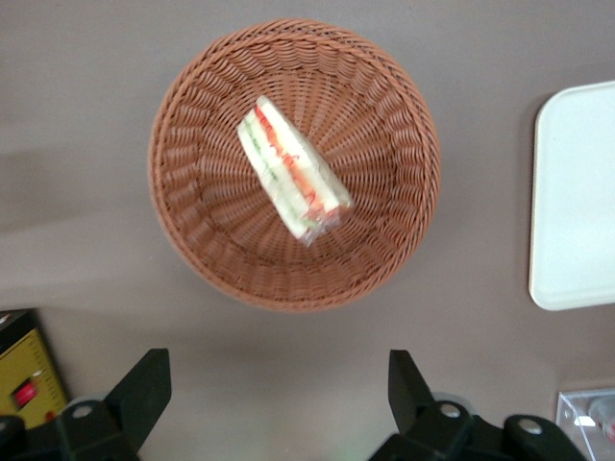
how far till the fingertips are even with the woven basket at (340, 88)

25.2 centimetres.

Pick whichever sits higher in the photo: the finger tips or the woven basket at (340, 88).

The woven basket at (340, 88).

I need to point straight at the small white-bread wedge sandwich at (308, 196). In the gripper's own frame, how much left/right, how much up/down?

1.2 centimetres right, then 5.9 centimetres up.

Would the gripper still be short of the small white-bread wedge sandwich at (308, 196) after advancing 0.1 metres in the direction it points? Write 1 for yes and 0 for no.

1

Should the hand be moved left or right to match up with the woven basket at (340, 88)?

Right.

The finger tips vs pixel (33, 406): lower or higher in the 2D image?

Higher.

